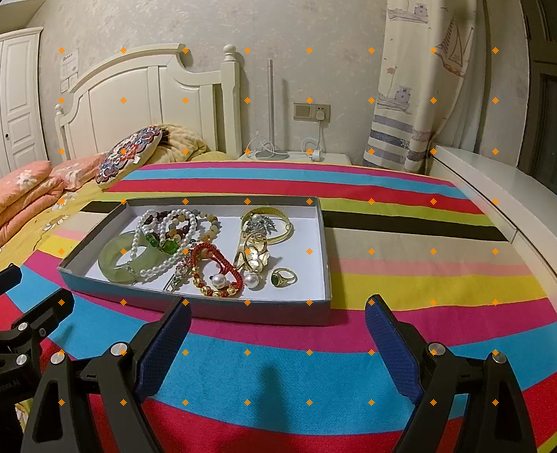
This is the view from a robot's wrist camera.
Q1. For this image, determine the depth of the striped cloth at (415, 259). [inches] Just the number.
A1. 9.7

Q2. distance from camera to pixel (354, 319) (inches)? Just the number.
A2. 7.3

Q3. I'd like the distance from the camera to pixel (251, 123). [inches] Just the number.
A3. 44.9

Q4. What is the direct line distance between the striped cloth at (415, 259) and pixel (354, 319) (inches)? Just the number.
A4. 4.7

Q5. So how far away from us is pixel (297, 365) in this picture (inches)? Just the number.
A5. 6.0

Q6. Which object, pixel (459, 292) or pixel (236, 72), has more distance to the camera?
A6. pixel (236, 72)

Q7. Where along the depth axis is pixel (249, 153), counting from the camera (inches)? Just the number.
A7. 45.9

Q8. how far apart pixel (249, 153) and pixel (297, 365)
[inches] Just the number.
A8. 44.3

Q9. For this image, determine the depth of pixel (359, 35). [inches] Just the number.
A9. 32.2

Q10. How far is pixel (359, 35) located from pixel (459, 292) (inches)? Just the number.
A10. 45.6

